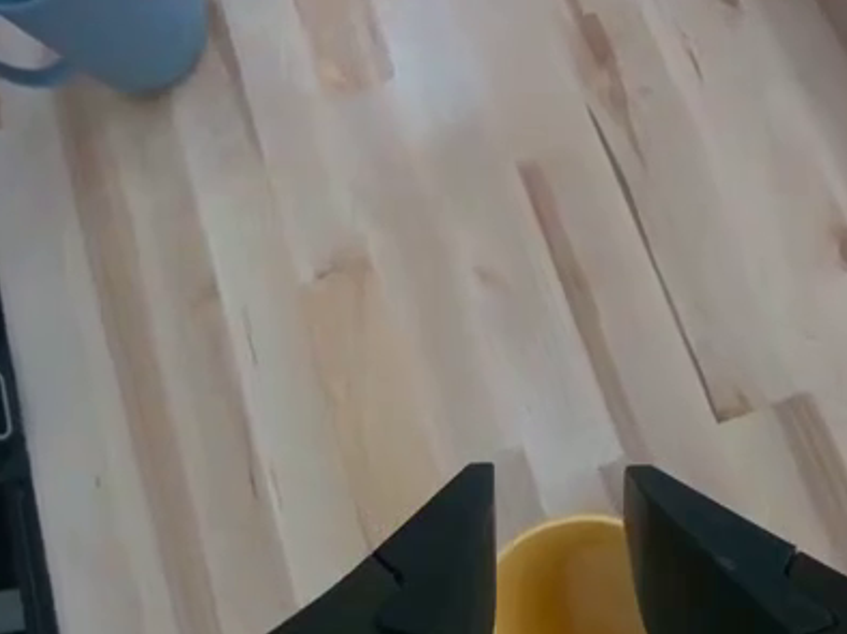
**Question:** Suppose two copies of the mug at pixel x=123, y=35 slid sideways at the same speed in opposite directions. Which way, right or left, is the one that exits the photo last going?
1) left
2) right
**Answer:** 2

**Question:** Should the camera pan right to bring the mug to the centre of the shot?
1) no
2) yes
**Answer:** 1

